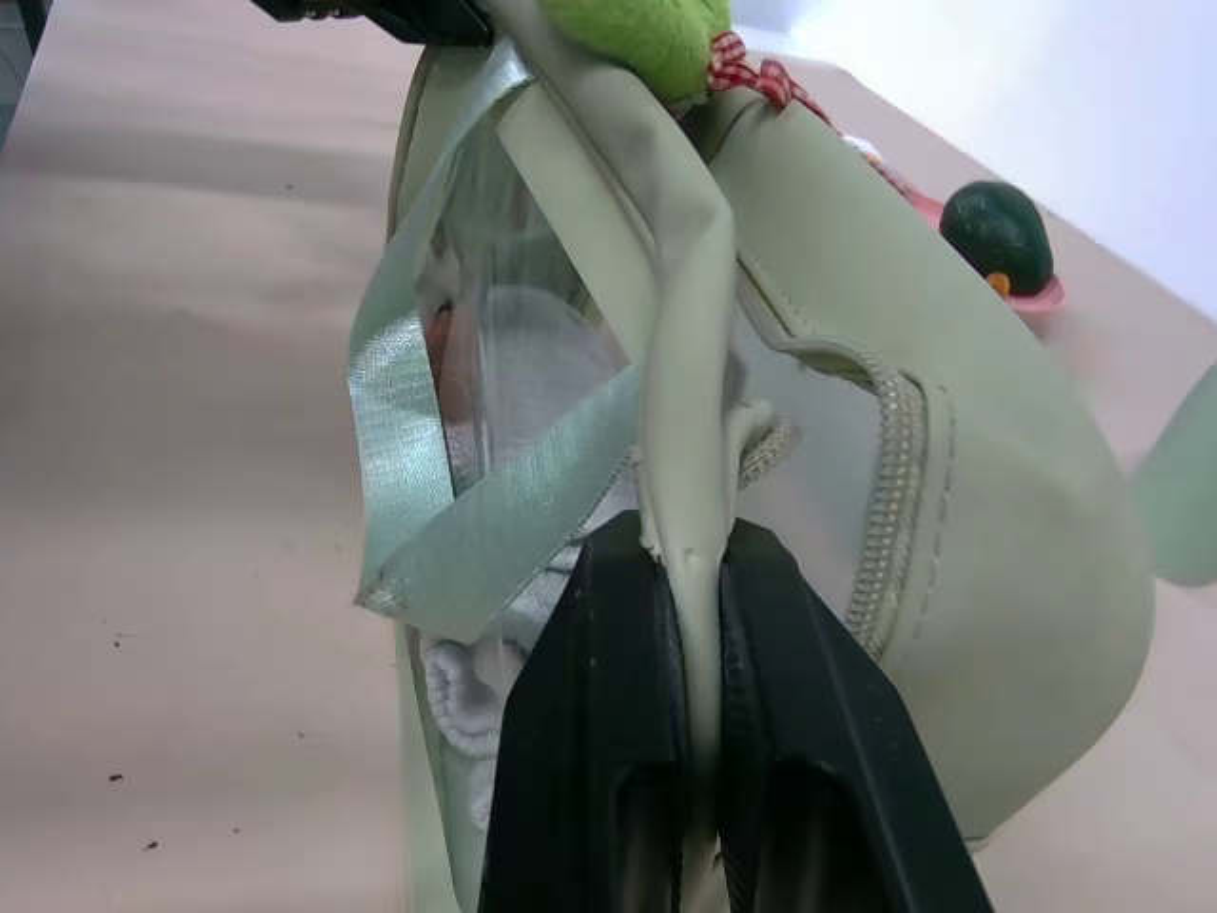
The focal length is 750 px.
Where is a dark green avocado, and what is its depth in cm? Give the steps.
Position in the image: (991, 223)
Endpoints: (958, 192), (1051, 279)
Apparent size = sqrt((1051 - 958)^2 + (279 - 192)^2) = 127 px
Physical size ≈ 8.5 cm
Depth = focal length * physical size / apparent size = 750 * 8.5 / 127 = 50.2 cm
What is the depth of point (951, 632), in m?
0.09
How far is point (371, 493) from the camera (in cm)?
18.3
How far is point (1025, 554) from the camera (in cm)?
9.1
